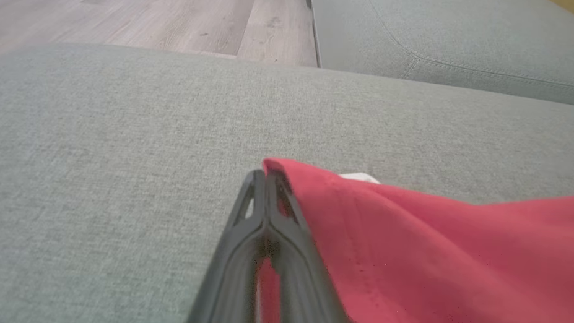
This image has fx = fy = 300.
Give an estimate of the distance between pixel (114, 195) and pixel (171, 31). (Unit: millimeters)
1142 millimeters
Give an estimate of the distance between pixel (173, 26) and pixel (30, 17). (Unit: millimeters)
529 millimeters
Give an estimate of the distance between pixel (427, 184) and pixel (207, 12). (Unit: millimeters)
1367 millimeters
Tell me the distance from the viewpoint to pixel (173, 26). (Unit: millimeters)
1133 millimeters
how far past pixel (427, 184) is pixel (30, 17), depth-wise
(Unit: millimeters)
848 millimeters
From where the camera sits, does pixel (114, 195) lie nearer than pixel (171, 31)? Reply YES or NO.
YES
In this image, is pixel (207, 12) over 2000 millimeters away from the camera? Reply YES or NO.
NO
